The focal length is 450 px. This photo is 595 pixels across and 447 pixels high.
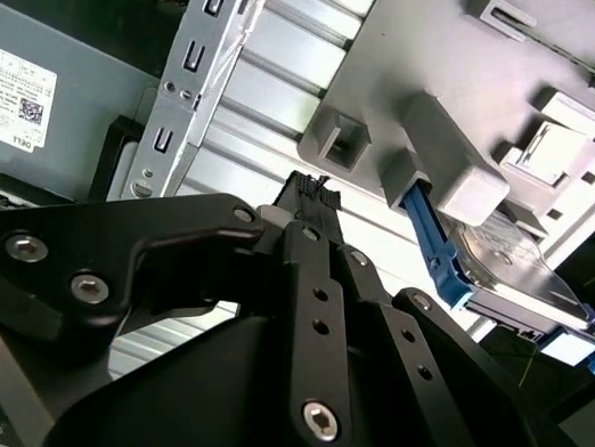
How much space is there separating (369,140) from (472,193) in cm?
11.3

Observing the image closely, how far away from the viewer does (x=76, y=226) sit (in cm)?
8.1

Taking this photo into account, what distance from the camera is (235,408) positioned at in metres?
0.068

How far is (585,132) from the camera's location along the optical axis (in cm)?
34.5

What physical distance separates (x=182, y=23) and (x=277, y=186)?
231 millimetres

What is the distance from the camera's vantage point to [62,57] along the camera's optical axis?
185 mm

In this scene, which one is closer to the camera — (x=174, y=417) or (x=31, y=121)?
(x=174, y=417)

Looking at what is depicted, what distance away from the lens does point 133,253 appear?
82 millimetres

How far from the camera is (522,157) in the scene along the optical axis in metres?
0.354

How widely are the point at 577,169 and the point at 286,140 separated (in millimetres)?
235

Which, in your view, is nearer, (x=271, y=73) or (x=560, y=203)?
(x=271, y=73)

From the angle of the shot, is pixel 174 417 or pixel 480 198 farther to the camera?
pixel 480 198

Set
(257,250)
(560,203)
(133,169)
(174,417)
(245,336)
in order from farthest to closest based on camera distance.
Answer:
(560,203), (133,169), (257,250), (245,336), (174,417)

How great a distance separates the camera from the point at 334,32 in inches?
12.77

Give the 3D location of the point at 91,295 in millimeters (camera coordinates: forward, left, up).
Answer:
(69, 32, -11)

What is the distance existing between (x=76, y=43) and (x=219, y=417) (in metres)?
0.175

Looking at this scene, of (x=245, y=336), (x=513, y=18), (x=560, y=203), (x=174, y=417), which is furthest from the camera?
(x=560, y=203)

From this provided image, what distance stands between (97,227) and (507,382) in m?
0.093

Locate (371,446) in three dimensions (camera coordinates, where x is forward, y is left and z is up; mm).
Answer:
(72, -12, -36)

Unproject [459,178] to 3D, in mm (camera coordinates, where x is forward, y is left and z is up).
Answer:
(227, -80, 22)

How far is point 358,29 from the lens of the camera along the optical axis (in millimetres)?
324

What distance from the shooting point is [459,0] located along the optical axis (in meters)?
0.309

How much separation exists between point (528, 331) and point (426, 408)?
0.224 metres
